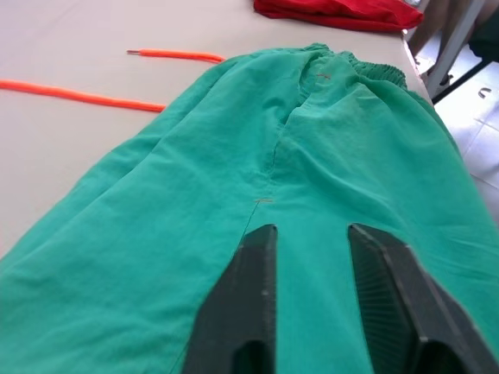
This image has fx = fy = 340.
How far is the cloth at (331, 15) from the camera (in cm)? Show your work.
True size ≈ 21.4 cm
Endpoints: (265, 15), (422, 15)
Size in pixels = 422 - 265 = 157 px
Depth = focal length · true size / size in pixels = 340 · 21.4 / 157 = 46.3 cm
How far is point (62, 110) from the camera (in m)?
0.258
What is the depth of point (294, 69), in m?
0.292
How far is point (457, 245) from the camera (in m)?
0.201
